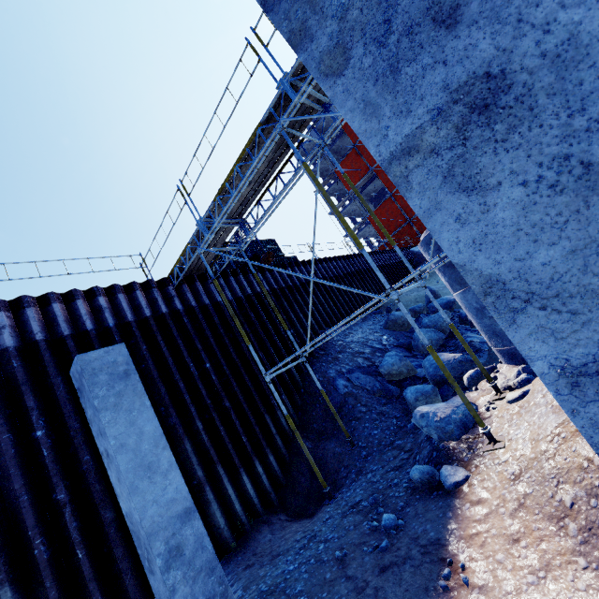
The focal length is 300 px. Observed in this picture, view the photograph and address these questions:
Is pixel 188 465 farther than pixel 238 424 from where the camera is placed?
No

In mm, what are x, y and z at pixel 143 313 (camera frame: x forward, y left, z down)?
(8789, 4573, 398)

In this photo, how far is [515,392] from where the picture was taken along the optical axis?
5207 mm

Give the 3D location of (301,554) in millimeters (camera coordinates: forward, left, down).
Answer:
(5336, -42, 4544)

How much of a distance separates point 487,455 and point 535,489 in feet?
3.61

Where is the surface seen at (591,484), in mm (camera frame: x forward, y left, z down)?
(2953, -2875, 1823)

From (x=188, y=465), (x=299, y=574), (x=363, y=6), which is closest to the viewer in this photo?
(x=363, y=6)

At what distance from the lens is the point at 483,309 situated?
6.48 meters

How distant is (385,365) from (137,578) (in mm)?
7850

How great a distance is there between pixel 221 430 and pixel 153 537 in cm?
491

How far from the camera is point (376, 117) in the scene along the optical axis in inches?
40.6

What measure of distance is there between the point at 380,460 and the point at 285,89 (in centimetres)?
816

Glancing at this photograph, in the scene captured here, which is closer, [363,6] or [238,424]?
[363,6]

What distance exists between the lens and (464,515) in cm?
389

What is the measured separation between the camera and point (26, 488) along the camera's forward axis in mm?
5613

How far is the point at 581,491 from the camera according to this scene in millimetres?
2998

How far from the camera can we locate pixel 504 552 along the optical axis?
316 centimetres

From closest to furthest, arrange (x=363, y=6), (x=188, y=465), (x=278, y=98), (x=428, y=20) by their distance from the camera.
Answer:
(x=428, y=20)
(x=363, y=6)
(x=278, y=98)
(x=188, y=465)

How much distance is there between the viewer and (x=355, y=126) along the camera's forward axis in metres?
1.08

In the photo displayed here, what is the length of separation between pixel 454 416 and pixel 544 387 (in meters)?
1.46

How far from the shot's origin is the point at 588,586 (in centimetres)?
250

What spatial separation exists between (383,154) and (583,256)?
649mm

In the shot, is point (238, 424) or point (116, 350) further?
point (238, 424)
